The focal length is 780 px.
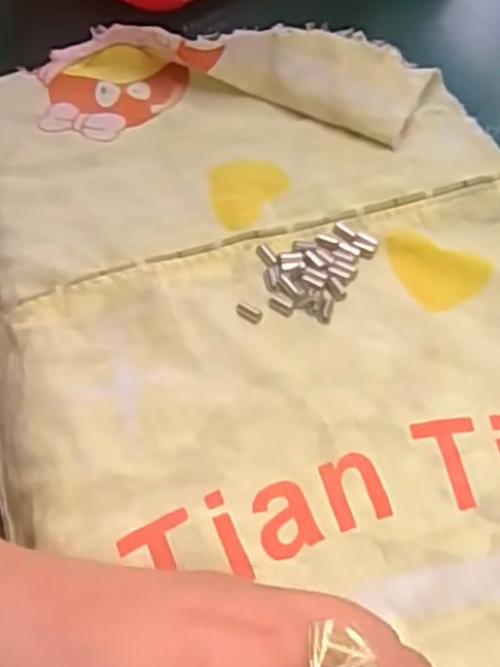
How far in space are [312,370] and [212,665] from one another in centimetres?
14.2

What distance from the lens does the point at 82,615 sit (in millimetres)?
180

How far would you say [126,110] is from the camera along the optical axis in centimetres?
40.3

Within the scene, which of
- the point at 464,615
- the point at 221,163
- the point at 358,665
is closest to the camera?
the point at 358,665

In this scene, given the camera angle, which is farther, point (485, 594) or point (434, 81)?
point (434, 81)

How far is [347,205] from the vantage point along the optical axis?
0.352 m

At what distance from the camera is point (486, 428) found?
281 millimetres

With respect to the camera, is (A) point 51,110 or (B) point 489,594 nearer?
(B) point 489,594

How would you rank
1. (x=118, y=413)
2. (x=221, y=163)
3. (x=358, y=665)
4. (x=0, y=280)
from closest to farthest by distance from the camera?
(x=358, y=665)
(x=118, y=413)
(x=0, y=280)
(x=221, y=163)

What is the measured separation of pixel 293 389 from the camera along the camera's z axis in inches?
11.42

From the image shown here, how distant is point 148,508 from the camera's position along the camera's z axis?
25.9 centimetres

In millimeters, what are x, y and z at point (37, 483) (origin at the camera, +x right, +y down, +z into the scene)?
(-72, 51, 268)

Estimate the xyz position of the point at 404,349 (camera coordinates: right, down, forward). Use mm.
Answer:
(60, 6, 302)

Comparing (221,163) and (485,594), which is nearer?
(485,594)

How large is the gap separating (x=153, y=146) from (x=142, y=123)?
1.00 inches

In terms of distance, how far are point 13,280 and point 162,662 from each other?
0.650 ft

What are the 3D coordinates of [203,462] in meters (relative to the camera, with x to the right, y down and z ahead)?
(-0.016, 0.044, 0.270)

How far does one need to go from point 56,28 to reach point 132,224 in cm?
22.9

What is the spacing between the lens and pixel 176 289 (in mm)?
317

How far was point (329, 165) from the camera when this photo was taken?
37.5 centimetres

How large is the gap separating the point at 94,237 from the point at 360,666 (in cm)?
22.5

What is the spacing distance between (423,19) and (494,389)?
0.428 metres

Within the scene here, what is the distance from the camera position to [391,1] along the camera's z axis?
597 mm
